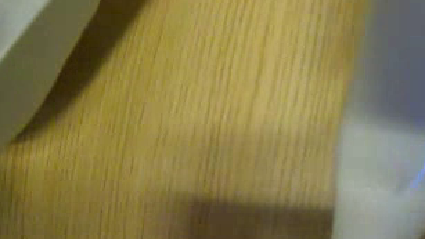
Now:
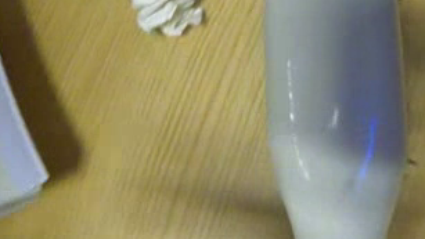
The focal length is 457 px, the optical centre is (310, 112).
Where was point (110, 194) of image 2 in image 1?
[194, 50]
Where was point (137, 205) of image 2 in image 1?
[228, 53]
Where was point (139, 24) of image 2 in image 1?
out of view
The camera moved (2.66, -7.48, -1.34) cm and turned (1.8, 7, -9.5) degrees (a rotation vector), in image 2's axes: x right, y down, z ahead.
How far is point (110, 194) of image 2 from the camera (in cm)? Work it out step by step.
Match in image 1: (194, 50)
Lens distortion: too large to triangulate
Estimated depth ≈ 19.0 cm
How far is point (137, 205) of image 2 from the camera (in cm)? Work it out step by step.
Match in image 1: (228, 53)
Lens distortion: too large to triangulate
Estimated depth ≈ 18.8 cm
